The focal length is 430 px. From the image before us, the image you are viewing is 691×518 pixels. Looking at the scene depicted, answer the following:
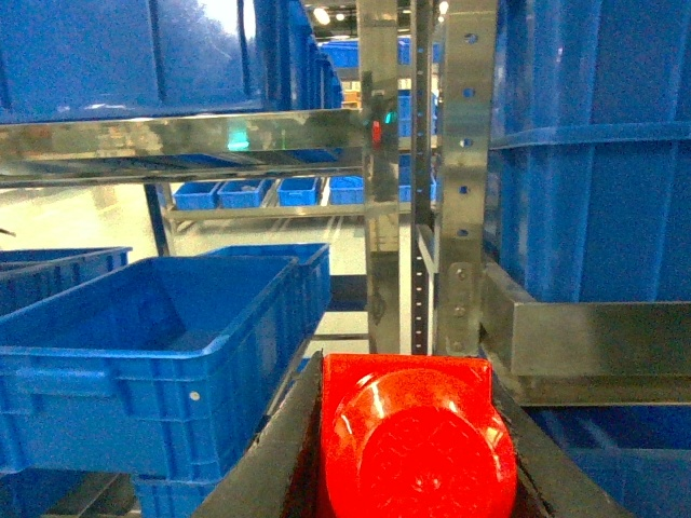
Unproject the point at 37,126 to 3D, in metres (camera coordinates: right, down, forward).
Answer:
(-0.343, -0.155, 0.466)

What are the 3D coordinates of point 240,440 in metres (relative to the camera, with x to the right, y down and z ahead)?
(-0.140, 0.212, 0.534)

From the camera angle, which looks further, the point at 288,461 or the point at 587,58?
the point at 587,58

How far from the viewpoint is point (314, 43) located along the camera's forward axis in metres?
0.753

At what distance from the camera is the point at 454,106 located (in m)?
0.455

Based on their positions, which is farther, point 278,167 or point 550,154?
point 278,167

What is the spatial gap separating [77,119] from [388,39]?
1.255ft

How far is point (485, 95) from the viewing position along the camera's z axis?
1.474 feet

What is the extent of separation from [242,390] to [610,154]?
470mm

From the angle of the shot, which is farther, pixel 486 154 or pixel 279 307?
pixel 279 307

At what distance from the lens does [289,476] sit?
0.207 feet

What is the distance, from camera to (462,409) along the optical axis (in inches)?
2.69

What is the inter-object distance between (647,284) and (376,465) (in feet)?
1.386

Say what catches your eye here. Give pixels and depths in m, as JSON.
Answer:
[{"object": "red block", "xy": [416, 442], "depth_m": 0.065}, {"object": "shelf", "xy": [465, 163], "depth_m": 0.479}]

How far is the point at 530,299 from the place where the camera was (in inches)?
16.21

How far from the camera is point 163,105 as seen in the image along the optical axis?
0.508 m

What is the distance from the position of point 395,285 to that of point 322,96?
1.625ft

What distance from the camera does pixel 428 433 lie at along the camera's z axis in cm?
6.6
